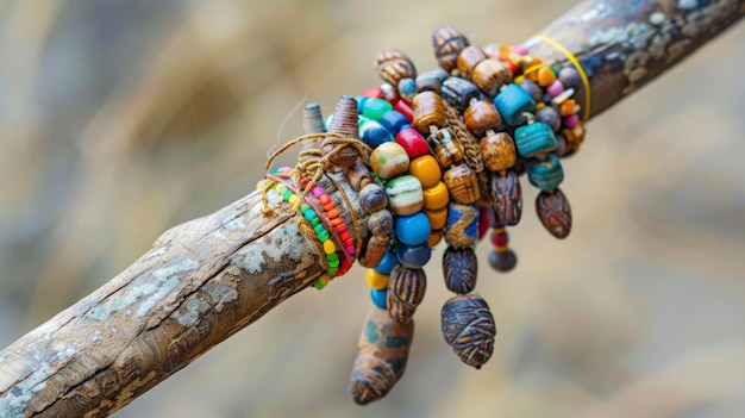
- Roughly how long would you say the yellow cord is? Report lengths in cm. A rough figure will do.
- Around 3 centimeters, longest side.
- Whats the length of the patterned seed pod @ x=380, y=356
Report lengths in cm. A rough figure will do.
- That's around 3 centimeters.
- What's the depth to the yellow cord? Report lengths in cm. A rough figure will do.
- 34 centimeters.
